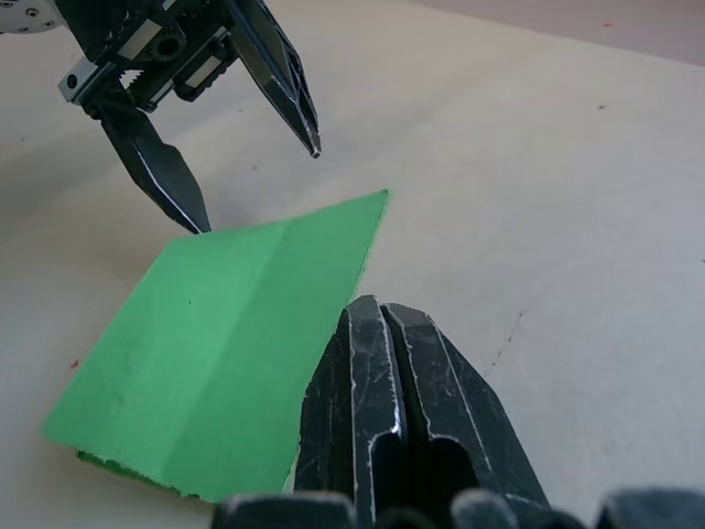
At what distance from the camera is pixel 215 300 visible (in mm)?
158

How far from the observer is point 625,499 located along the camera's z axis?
4.1cm

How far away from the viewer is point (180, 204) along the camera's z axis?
0.597 ft

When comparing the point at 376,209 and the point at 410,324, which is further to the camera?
the point at 376,209

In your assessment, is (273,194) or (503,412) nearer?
(503,412)

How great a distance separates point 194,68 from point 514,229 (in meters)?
0.15

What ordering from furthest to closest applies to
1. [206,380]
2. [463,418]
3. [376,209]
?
[376,209], [206,380], [463,418]

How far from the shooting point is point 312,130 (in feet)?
0.56

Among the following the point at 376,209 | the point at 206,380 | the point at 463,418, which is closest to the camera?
the point at 463,418

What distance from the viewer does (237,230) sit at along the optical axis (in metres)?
0.19

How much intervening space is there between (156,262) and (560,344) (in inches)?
6.28

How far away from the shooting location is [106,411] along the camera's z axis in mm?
133

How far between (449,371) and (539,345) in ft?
0.26

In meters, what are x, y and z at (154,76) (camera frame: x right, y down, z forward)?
(-0.084, -0.079, 0.181)

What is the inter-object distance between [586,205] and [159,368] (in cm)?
17.0

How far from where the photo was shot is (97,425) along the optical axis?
132 millimetres

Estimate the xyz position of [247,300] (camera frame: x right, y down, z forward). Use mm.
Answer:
(-39, 14, 159)

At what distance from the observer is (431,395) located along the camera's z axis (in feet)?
0.21

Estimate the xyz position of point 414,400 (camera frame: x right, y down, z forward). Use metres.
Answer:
(0.009, 0.021, 0.064)

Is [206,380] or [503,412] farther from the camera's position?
[206,380]

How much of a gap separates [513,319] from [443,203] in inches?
2.41

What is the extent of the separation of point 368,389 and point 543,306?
10.1 centimetres

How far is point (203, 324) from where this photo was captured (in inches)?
5.96
